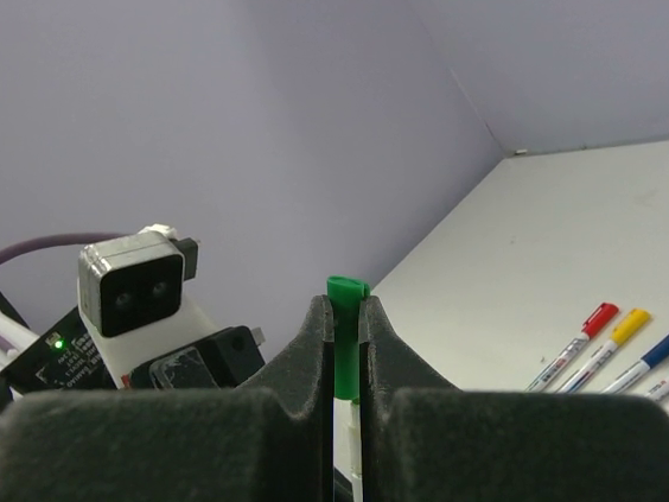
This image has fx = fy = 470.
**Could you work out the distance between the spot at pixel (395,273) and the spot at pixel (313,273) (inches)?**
Looks like 5.9 in.

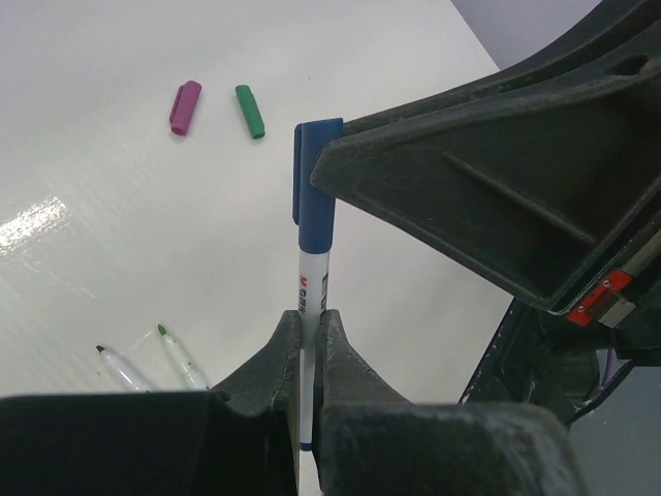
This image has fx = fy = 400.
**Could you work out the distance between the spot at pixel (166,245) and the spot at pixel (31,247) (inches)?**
Looks like 2.8 in.

